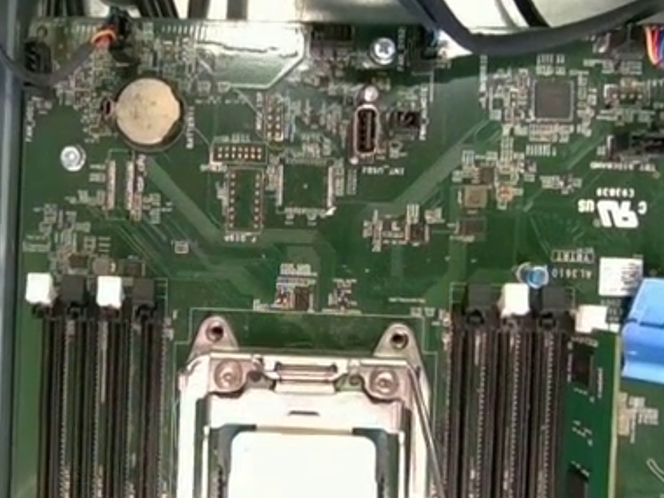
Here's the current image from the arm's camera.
Query: Distance between the point at (x=70, y=210) and the point at (x=268, y=182) please
Measure in centimetres. Return JSON.
Result: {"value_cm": 6.2}
Query: How far is the point at (x=166, y=67) from me, looking through this camera (centimetres)? Return JSON.
Result: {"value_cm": 21.1}
Query: How far away from the viewer does the point at (x=561, y=472) sit (centimetres)? Return JSON.
Result: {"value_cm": 21.1}
Query: Camera distance of the point at (x=70, y=210) (centimetres)? Return JSON.
Result: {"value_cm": 20.8}
Query: i need the depth for the point at (x=645, y=25)
Measure in centimetres. Return JSON.
Result: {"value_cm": 20.5}
Query: Depth of the point at (x=289, y=135) from the viewer (centimetres)? Return JSON.
Result: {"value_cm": 21.3}
